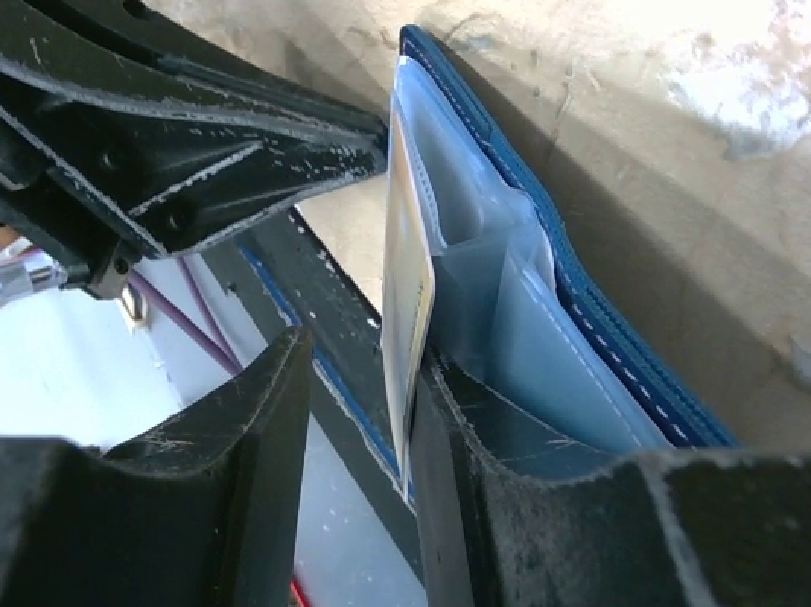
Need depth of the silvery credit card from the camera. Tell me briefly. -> Maybe 14.1 cm.
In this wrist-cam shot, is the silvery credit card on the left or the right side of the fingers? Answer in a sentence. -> It's right for the silvery credit card.
